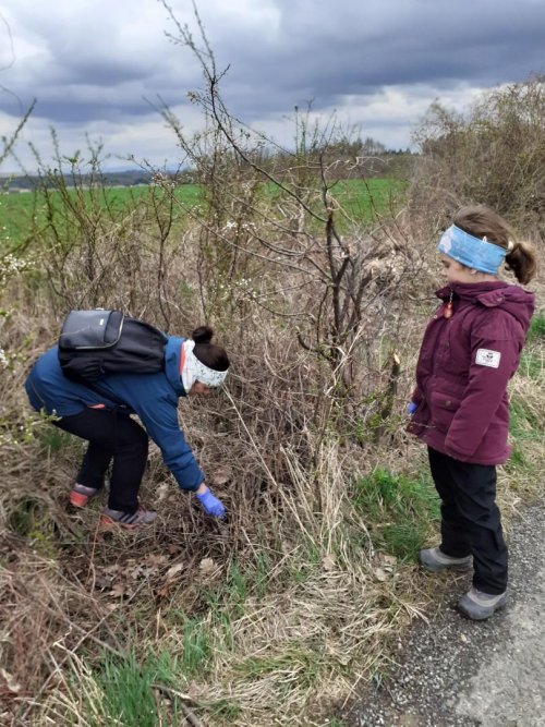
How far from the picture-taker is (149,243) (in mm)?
4297

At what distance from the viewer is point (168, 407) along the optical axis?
2748mm

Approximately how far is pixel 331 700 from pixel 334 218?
91.8 inches

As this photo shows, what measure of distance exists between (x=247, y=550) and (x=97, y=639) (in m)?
0.79

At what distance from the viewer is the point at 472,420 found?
7.04 ft

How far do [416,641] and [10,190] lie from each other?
3.13m

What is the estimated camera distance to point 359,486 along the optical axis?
301 centimetres

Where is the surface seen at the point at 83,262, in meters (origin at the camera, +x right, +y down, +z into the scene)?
(-1.45, -0.78, 4.10)

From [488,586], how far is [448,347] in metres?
1.14

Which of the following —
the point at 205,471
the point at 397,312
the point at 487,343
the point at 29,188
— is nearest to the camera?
the point at 487,343

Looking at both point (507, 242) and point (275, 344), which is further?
point (275, 344)

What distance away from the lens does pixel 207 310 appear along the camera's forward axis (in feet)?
12.8

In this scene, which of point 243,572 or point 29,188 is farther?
point 29,188

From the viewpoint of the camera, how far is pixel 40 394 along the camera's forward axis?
286 cm

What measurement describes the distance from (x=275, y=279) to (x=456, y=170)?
7394mm

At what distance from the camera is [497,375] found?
6.84 feet

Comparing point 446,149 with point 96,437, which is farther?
point 446,149

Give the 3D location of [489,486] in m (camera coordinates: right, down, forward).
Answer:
(0.95, 0.54, 2.35)

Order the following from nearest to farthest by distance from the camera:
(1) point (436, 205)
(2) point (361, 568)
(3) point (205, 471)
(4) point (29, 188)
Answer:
(2) point (361, 568) < (3) point (205, 471) < (4) point (29, 188) < (1) point (436, 205)

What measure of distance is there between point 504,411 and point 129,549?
200cm

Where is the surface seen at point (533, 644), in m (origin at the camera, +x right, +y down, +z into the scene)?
(1.14, 1.23, 2.34)

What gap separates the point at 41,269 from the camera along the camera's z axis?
13.8 feet

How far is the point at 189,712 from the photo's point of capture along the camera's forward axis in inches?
78.3
